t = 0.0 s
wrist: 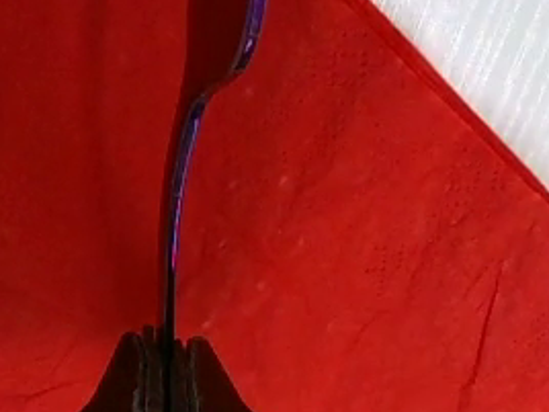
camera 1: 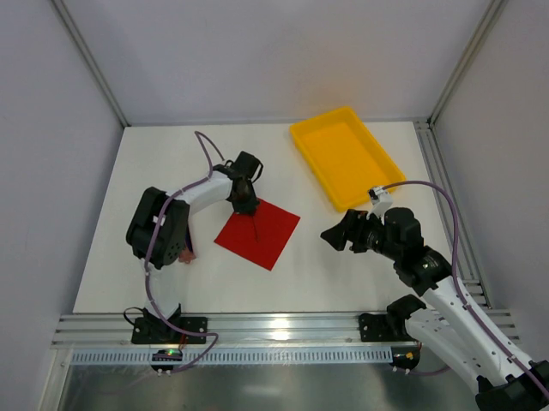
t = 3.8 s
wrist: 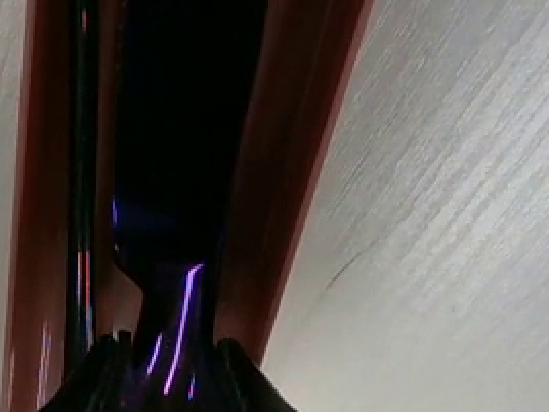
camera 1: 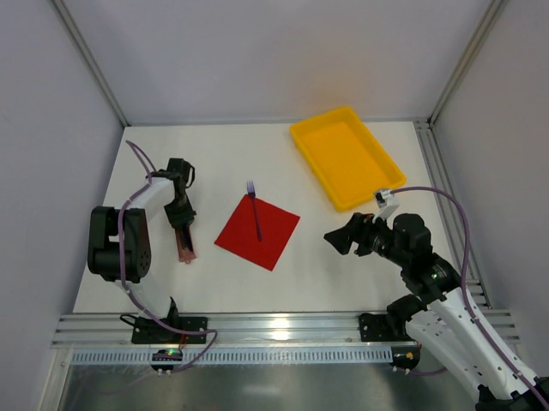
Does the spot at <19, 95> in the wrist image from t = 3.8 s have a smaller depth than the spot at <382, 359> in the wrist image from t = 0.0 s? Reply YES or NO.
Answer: YES.
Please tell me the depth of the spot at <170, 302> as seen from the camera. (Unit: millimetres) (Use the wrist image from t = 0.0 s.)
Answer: Approx. 153 mm.
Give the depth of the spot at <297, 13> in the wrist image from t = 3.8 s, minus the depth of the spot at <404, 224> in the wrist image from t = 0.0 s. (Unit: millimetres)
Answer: -32 mm.
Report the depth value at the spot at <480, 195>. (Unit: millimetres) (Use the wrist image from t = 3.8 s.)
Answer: Approx. 151 mm.
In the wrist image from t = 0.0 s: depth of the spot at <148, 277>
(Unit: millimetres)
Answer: Approx. 153 mm.
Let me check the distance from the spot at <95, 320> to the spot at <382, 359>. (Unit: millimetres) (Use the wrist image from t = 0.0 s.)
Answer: Approx. 66 mm.
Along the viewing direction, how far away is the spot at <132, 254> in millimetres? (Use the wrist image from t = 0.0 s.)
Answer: Approx. 149 mm.
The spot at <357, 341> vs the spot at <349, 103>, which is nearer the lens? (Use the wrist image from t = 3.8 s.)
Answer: The spot at <349, 103>.
